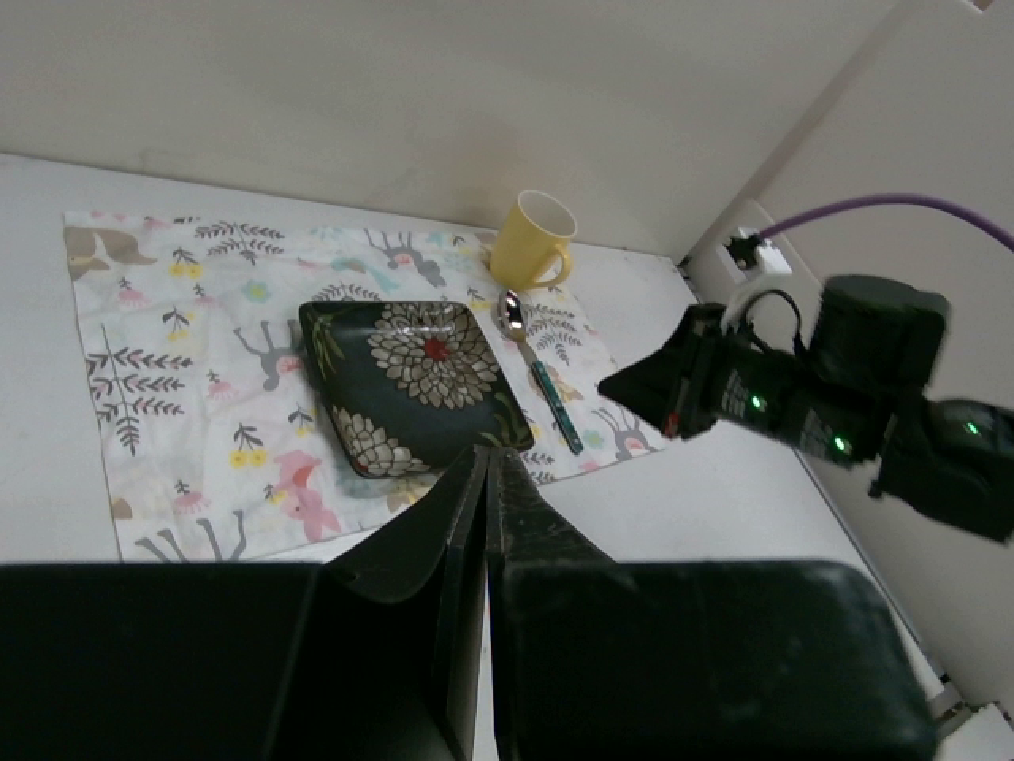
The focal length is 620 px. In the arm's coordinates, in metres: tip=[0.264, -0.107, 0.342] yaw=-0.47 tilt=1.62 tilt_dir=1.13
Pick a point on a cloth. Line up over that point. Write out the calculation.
Cloth: pixel (227, 466)
Where the gripper would land: (252, 748)
Offset right in the picture ≈ -0.068 m
Offset up in the picture ≈ 0.182 m
Picture right, in the arm's axes = (cos(yaw), sin(yaw)) = (cos(-0.47), sin(-0.47)) = (0.892, -0.453)
Picture up, in the arm's axes = (-sin(yaw), cos(yaw)) = (0.453, 0.892)
Move = offset right · picture right + offset up · picture up = -0.068 · (0.892, -0.453) + 0.182 · (0.453, 0.892) = (0.022, 0.193) m
New position = tip + move = (0.264, -0.107) + (0.022, 0.193) = (0.286, 0.086) m
Distance to move = √(0.022² + 0.193²) = 0.194 m
Lined up already (within 0.02 m)? 0.194 ≥ 0.02, so no
